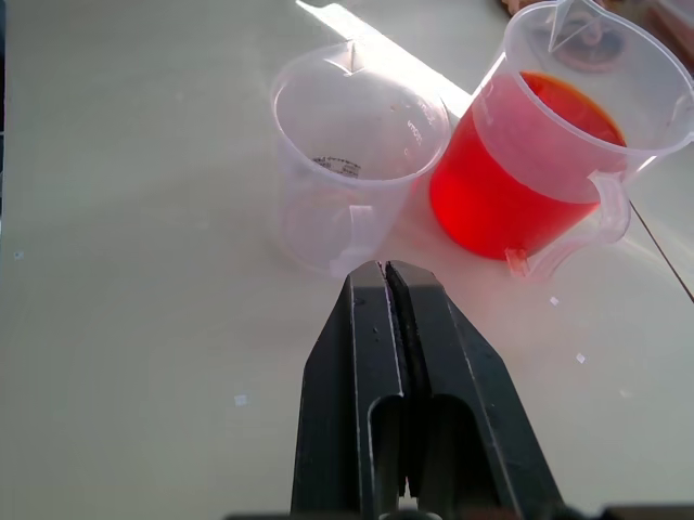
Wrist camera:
**Question:** what is distance between the spot at pixel (525,73) and the spot at pixel (583,86)
Report lengths in millimetres. Leave out the unit.
**Answer:** 35

**Question:** what is distance between the spot at pixel (442,303) and the spot at pixel (294,245)
Report lengths in millimetres. Leave out the unit.
**Answer:** 161

**Question:** what is distance between the spot at pixel (320,183) and the spot at pixel (506,234)
Report lengths in millimetres. Leave out the unit.
**Answer:** 110

**Question:** In this image, which is closer: the spot at pixel (537,135) or the spot at pixel (294,245)?
**Answer:** spot at pixel (537,135)

**Question:** Is the spot at pixel (442,303) or the spot at pixel (506,234) the nearer one?
**Answer:** spot at pixel (442,303)

**Question:** How far does the camera sit from the spot at pixel (583,86)? Report lengths in millimetres. Leave out the unit.
**Answer:** 224

**Question:** What depth does the camera see the spot at pixel (320,183) at? Report lengths in millimetres. Leave out the unit.
**Answer:** 172

